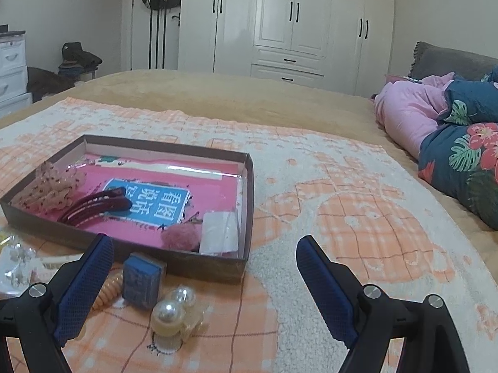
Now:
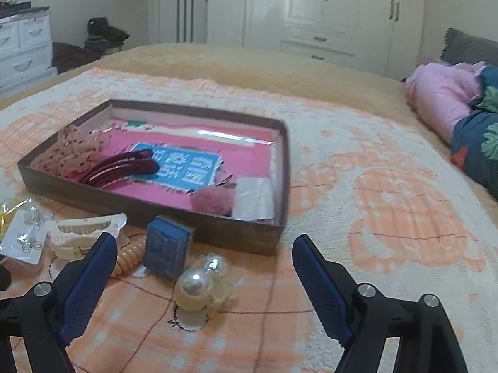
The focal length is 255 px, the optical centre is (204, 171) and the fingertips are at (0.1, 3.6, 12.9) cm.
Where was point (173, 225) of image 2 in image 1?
[146, 262]
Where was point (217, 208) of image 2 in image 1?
[186, 244]
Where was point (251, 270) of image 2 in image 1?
[219, 298]
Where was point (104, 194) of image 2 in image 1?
[82, 233]
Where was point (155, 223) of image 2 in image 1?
[130, 260]
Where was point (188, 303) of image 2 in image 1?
[164, 330]
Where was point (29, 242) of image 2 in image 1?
[17, 278]
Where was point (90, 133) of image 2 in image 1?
[67, 171]
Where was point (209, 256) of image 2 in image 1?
[179, 288]
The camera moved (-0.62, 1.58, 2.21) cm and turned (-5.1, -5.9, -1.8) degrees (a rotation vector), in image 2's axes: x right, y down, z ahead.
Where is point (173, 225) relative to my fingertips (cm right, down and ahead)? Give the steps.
Match in image 1: (146, 262)
Lens distortion: small
With the camera's turn undone = (146, 262) rotated by (5.1, 5.9, 1.8) degrees = (172, 234)
Disparity in y = 234 - 225 = 9 px, too small to triangulate
Depth ≈ 18.6 cm
Right of the camera ≈ -2.3 cm
Down from the camera ≈ 4.1 cm
Offset = (right, down, depth) - fingertips = (-2.3, 4.1, 18.6) - (0.1, 3.6, 12.9) = (-2.4, 0.5, 5.7) cm
Would the fingertips close on that exact spot? no
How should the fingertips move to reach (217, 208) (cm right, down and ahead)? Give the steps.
Match in image 1: (186, 244)
Lens distortion: too large to triangulate
Depth ≈ 22.7 cm
Right of the camera = (x - centre x) * depth / focal length = (217 - 204) * 22.7 / 255 = 1.2 cm
Down from the camera = (y - centre y) * depth / focal length = (208 - 171) * 22.7 / 255 = 3.3 cm
Offset = (right, down, depth) - fingertips = (1.2, 3.3, 22.7) - (0.1, 3.6, 12.9) = (1.1, -0.3, 9.8) cm
Would the fingertips close on that exact spot? no
